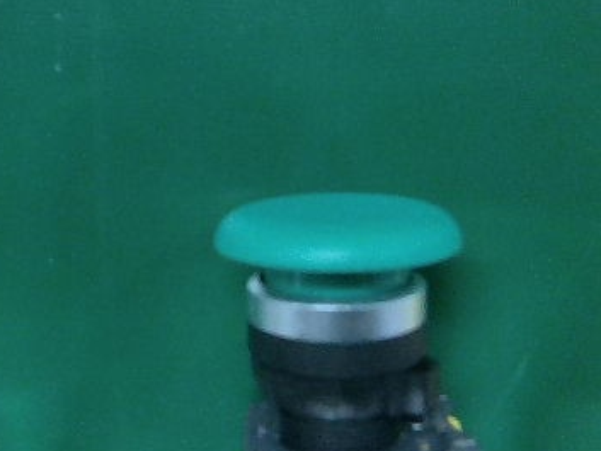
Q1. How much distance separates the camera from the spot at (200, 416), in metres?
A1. 0.144 metres

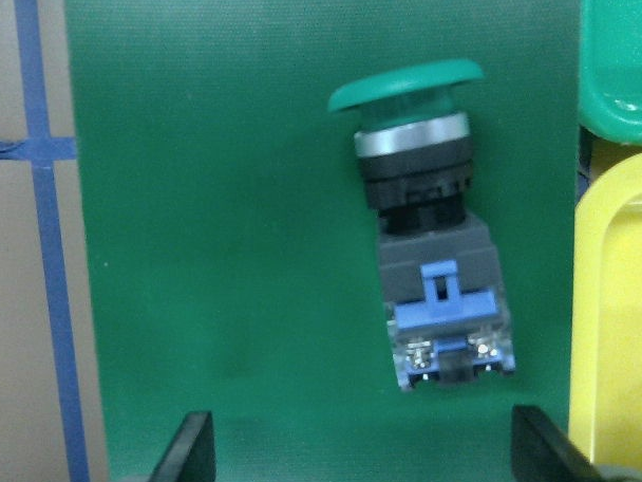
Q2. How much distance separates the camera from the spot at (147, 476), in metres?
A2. 0.160 metres

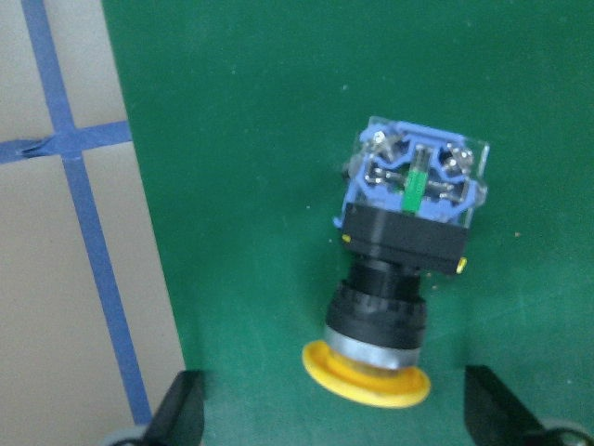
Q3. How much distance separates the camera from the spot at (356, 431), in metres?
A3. 0.150 metres

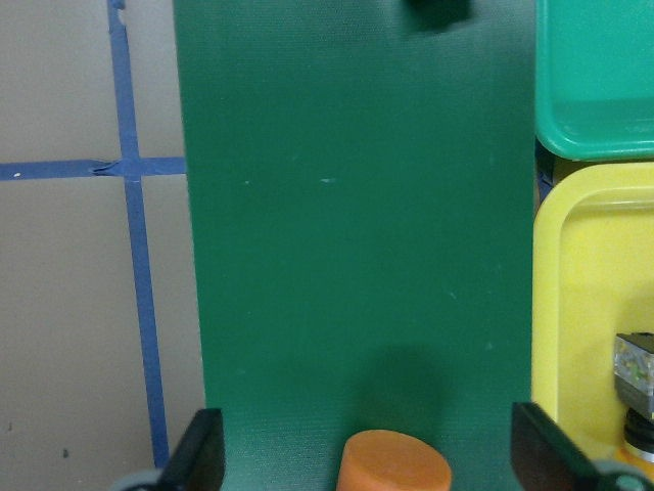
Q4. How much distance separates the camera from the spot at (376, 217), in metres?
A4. 0.205 metres

